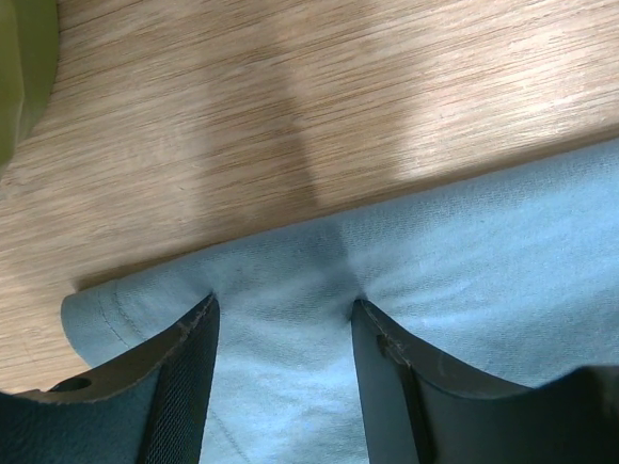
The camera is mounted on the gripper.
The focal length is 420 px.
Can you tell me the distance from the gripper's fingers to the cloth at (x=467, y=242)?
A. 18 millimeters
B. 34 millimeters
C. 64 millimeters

C

